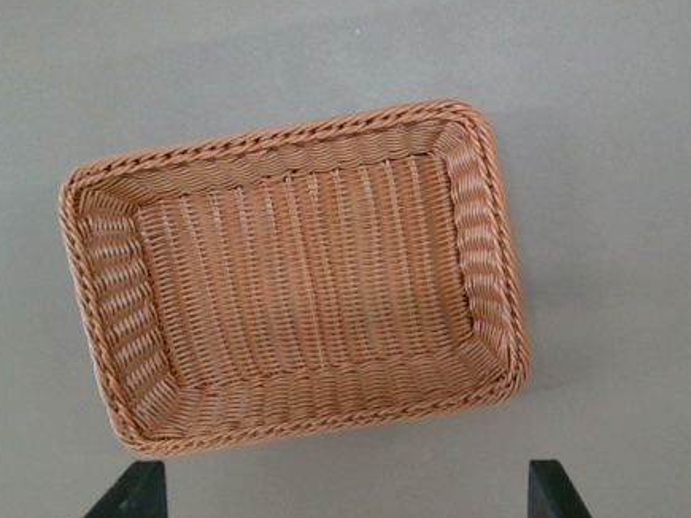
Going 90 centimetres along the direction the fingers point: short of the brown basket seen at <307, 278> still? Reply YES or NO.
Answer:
NO
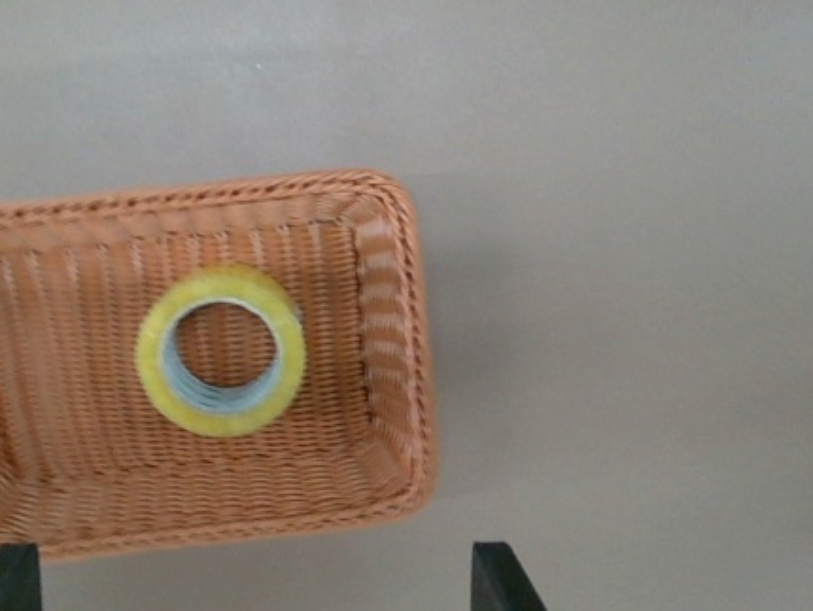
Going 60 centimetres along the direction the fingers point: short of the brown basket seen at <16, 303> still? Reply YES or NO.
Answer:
NO
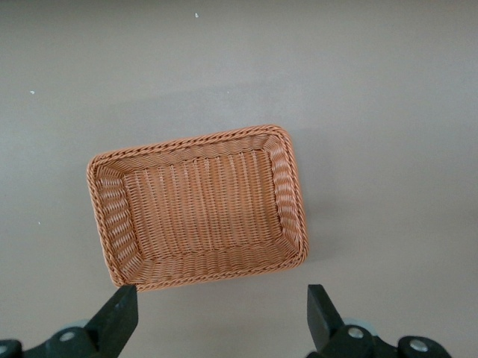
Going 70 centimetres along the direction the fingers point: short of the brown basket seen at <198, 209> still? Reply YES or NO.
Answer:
NO
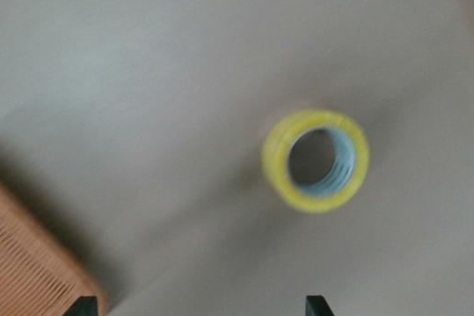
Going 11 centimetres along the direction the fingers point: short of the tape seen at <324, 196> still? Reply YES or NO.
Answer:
YES
